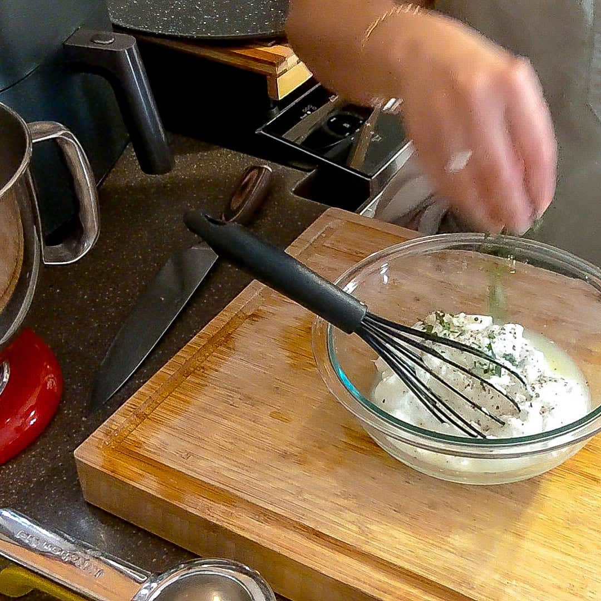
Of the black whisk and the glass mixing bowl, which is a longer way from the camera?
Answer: It's the glass mixing bowl.
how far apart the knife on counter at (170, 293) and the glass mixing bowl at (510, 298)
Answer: It comes to 10.2 inches.
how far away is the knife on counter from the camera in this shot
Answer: Estimated at 37.5 inches.
